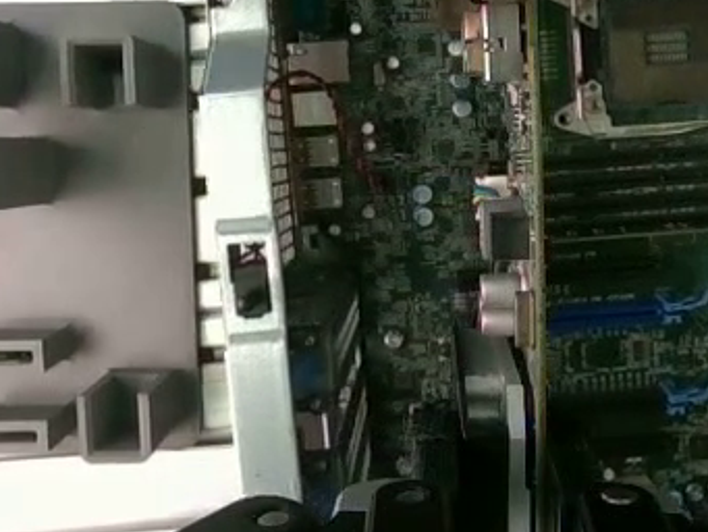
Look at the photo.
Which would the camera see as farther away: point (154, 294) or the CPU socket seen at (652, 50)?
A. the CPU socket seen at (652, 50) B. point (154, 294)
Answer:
B
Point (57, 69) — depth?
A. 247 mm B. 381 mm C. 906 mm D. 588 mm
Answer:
B
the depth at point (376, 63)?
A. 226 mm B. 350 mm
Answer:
B
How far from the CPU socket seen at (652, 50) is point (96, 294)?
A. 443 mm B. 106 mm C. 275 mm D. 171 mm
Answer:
C
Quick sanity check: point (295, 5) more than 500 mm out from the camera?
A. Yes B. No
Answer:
B
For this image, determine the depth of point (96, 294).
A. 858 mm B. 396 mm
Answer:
B
